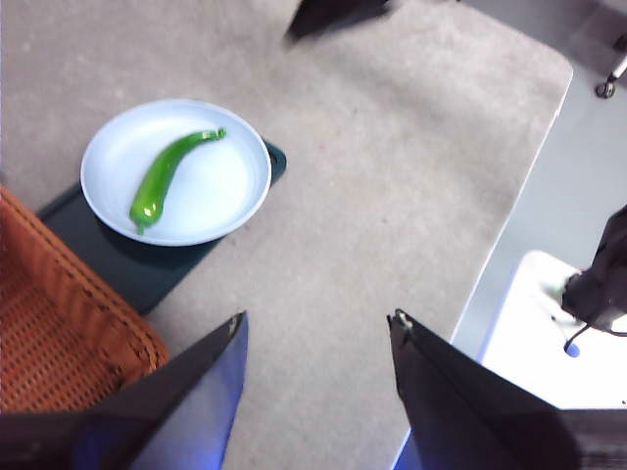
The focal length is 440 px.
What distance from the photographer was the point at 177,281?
1.495 ft

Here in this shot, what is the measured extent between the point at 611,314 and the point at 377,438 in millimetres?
272

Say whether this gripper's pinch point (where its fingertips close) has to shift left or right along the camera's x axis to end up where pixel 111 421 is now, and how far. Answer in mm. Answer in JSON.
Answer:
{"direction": "left", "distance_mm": 28}

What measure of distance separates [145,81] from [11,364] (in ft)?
1.250

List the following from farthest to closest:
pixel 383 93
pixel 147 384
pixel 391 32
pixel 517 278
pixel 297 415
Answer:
pixel 391 32 > pixel 383 93 > pixel 517 278 > pixel 297 415 > pixel 147 384

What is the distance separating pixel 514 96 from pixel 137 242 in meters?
0.594

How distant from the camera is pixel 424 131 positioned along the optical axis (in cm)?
63.1

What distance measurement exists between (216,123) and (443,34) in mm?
439

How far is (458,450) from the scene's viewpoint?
86mm

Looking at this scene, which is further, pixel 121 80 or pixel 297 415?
pixel 121 80

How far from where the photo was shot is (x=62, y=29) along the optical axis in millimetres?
618

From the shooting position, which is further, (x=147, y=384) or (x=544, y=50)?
(x=544, y=50)

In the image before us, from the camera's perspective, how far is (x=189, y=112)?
56.3 centimetres

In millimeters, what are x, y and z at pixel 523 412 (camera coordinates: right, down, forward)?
(30, 26, 65)

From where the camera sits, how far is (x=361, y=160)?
585 millimetres

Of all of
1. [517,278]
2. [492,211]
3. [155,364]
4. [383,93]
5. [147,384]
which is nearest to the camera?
[147,384]

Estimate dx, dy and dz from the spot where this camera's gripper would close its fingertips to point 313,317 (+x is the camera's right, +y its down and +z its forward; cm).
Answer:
(-0.8, 5.9, 33.0)

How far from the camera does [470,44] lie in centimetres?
75.6

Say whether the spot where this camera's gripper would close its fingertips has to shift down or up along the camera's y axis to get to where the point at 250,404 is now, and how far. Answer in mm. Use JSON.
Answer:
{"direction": "down", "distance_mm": 129}

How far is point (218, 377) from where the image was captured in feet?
0.331

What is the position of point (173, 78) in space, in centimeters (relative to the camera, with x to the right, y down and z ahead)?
(-19.9, -21.3, 60.5)

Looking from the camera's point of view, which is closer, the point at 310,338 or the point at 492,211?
the point at 310,338

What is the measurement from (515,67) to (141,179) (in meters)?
0.618

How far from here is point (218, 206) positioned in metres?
0.509

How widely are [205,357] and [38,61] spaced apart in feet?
2.118

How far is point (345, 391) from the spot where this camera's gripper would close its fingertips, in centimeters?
32.4

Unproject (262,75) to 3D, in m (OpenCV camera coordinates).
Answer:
(-0.084, -0.228, 0.635)
